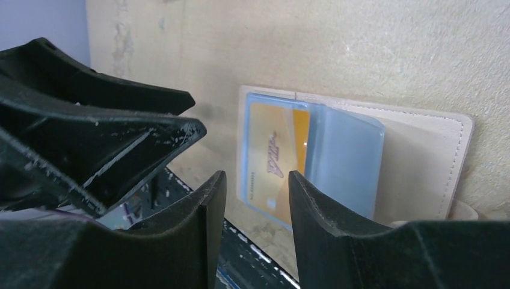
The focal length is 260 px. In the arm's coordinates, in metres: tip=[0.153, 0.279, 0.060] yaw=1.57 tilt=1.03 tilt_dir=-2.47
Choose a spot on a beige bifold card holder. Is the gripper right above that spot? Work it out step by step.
Beige bifold card holder: pixel (377, 153)
Going straight down, the gripper lands at: (300, 164)
Error right in the picture: about 0.047 m
Error up in the picture: about 0.012 m
Picture right, in the arm's axes = (cos(yaw), sin(yaw)) = (cos(1.57), sin(1.57)) = (0.001, 1.000)
Picture up, in the arm's axes = (-sin(yaw), cos(yaw)) = (-1.000, 0.001)
Move = error right * picture right + error up * picture up = 0.047 * (0.001, 1.000) + 0.012 * (-1.000, 0.001) = (-0.012, 0.047) m
New position = tip + move = (0.153, 0.279) + (-0.012, 0.047) = (0.141, 0.326) m
Distance to move = sqrt((-0.012)^2 + 0.047^2) = 0.049 m
Lined up (within 0.02 m)? 0.049 >= 0.02, so no
